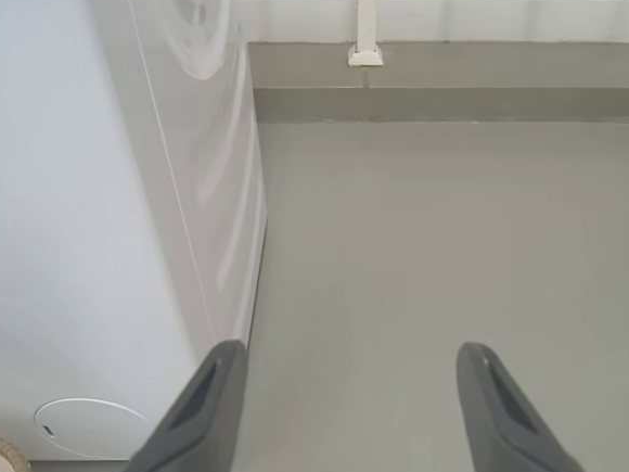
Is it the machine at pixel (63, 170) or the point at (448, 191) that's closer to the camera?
the machine at pixel (63, 170)
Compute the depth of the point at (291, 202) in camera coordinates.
90.6 centimetres
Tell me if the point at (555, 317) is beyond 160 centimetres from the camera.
no
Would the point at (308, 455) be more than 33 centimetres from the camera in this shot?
yes
